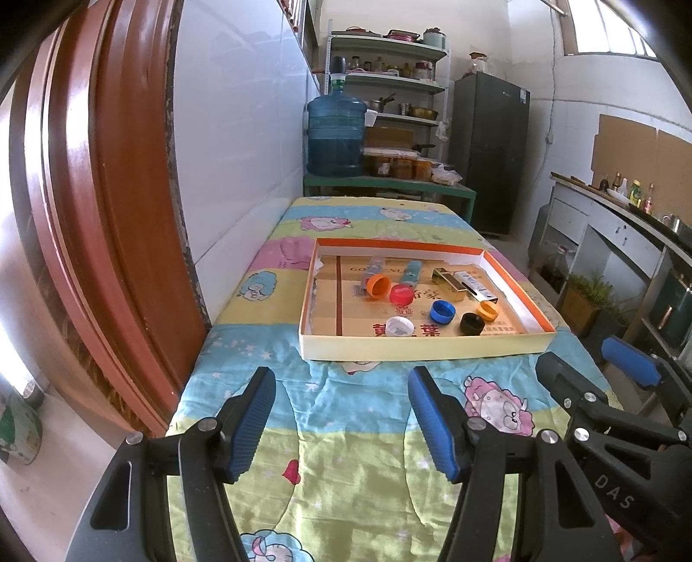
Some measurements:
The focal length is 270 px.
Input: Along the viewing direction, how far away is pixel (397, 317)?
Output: Its depth is about 11.2 inches.
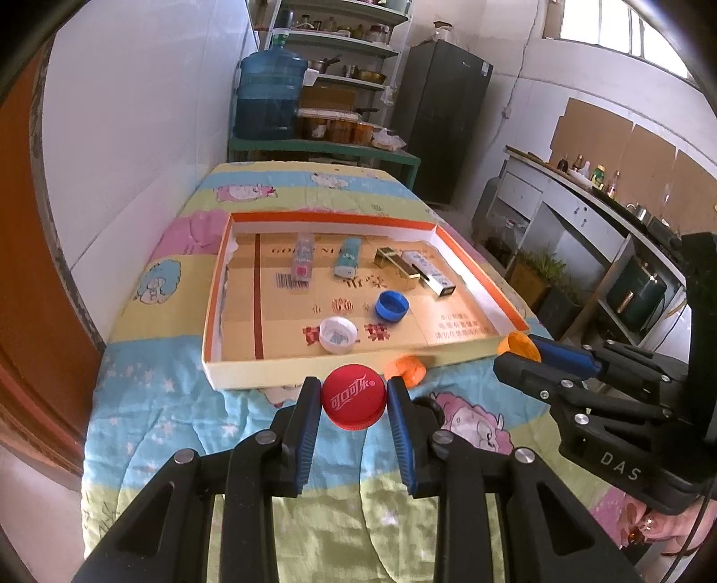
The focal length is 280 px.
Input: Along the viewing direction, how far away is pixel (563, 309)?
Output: Its depth is about 40.0 inches.
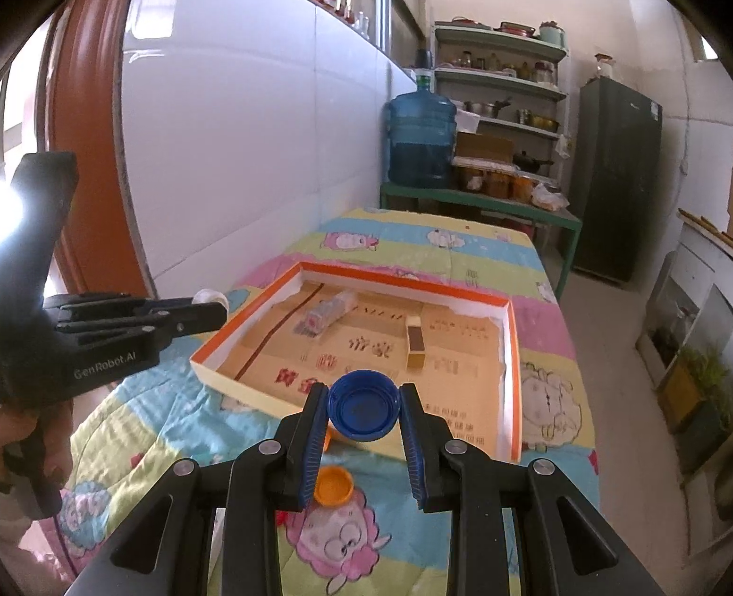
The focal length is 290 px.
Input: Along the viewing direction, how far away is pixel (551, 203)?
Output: Its depth is about 35.6 inches.
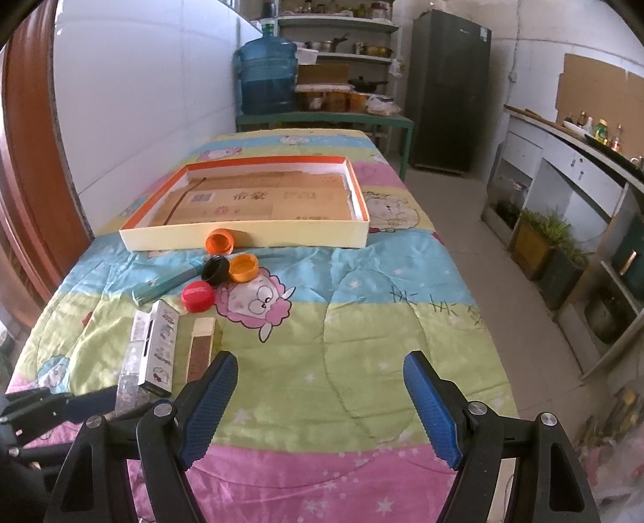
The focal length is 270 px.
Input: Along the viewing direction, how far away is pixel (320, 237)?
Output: Its depth is about 10.8 inches.
